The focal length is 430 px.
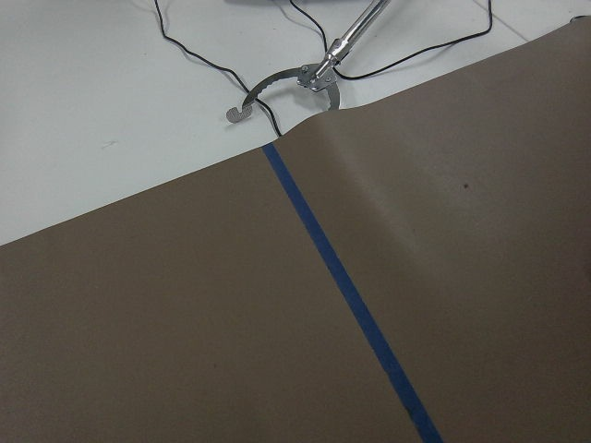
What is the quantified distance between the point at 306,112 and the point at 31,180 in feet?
1.136

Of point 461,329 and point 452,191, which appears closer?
point 461,329

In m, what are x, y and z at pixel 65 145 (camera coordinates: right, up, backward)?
(-0.296, 0.101, -0.550)

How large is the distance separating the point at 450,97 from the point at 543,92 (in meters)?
0.080

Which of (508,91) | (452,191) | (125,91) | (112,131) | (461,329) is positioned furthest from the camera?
(125,91)

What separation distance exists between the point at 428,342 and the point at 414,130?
18.4 cm

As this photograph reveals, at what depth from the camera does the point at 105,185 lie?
1.658ft

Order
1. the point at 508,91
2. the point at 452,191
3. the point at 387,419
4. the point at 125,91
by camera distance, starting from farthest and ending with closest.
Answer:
the point at 125,91 → the point at 508,91 → the point at 452,191 → the point at 387,419

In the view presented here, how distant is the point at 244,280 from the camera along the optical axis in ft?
1.005

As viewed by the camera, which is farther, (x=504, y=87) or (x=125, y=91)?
(x=125, y=91)

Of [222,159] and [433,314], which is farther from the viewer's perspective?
[222,159]

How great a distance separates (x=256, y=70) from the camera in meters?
0.599

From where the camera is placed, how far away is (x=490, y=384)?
252 mm

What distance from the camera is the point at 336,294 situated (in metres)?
0.293

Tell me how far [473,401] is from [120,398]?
214mm

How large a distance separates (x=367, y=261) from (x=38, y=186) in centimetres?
42.3

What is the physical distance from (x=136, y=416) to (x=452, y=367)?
0.195 meters

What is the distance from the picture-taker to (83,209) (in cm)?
48.9

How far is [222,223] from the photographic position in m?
0.334

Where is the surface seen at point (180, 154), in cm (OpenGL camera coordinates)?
(-14.0, 8.4, -52.2)

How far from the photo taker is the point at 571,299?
0.274 meters

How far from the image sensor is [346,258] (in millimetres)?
307

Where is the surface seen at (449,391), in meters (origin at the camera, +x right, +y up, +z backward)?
(0.090, -0.099, -0.252)
